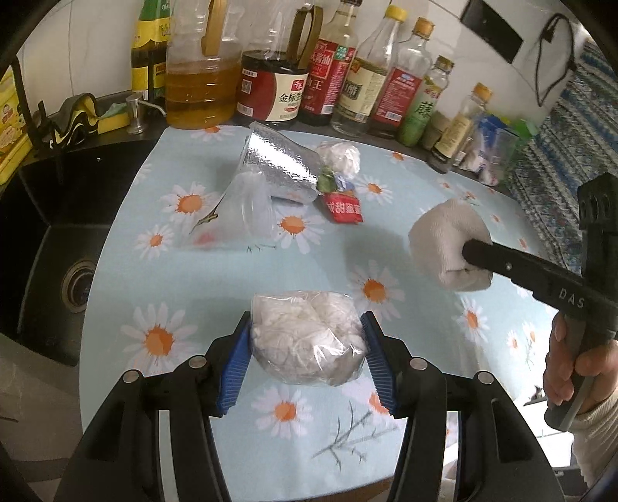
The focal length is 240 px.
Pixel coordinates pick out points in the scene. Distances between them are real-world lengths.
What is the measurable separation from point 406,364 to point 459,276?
0.383ft

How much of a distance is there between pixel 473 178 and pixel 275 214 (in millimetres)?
491

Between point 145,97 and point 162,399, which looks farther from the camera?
point 145,97

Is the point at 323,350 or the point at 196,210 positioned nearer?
the point at 323,350

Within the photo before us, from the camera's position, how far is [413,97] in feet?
1.051

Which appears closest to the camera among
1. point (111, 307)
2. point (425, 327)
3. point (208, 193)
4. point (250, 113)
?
point (111, 307)

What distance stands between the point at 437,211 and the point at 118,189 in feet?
1.065

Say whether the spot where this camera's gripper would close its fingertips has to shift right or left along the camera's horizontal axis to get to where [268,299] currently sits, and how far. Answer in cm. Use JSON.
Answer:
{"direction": "left", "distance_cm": 1.9}

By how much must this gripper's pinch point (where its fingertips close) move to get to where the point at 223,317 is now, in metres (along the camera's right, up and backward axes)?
(-0.064, -0.009, -0.035)

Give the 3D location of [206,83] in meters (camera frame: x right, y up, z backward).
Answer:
(-0.141, 0.237, -0.237)

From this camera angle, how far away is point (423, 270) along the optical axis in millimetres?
173

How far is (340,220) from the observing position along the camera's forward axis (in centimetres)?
23.8

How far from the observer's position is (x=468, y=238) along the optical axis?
0.495 feet

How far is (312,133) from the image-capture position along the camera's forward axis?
33.9cm

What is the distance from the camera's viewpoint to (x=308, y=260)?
21.1 centimetres

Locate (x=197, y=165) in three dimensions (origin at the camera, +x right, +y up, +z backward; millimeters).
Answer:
(-132, 108, -243)

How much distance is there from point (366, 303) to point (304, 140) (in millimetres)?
251

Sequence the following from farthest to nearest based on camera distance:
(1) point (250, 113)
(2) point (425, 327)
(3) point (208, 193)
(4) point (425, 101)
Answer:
1. (4) point (425, 101)
2. (1) point (250, 113)
3. (3) point (208, 193)
4. (2) point (425, 327)

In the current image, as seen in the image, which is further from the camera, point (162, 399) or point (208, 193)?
point (208, 193)

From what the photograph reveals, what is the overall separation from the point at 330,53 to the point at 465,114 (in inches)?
9.78

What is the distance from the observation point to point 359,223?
0.253m

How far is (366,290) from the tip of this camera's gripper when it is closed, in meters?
0.094

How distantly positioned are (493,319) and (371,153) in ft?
1.007

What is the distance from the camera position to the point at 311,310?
10.5cm

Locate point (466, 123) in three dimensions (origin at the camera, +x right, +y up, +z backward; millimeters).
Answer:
(270, 233, -298)

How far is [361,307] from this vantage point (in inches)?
7.84

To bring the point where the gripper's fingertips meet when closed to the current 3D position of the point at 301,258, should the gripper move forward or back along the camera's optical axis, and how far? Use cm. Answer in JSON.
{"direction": "forward", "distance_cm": 8.0}
